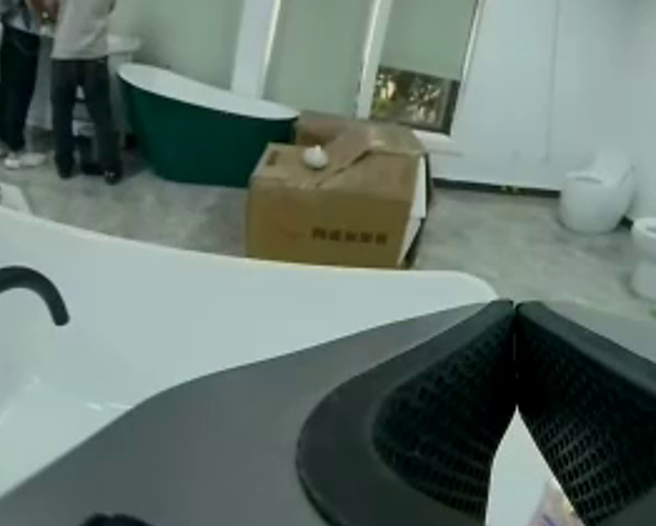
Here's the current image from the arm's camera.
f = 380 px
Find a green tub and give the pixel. column 199, row 118
